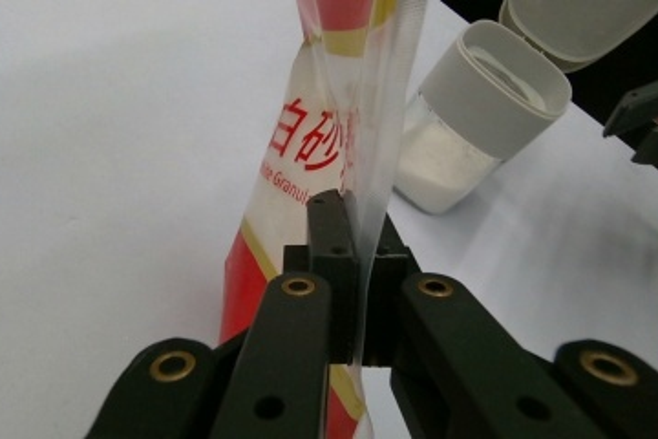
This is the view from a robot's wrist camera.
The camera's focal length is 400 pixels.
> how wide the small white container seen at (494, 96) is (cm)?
6.8 centimetres
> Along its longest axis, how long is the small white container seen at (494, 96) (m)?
0.122 metres
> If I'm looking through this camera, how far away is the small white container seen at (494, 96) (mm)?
210 millimetres
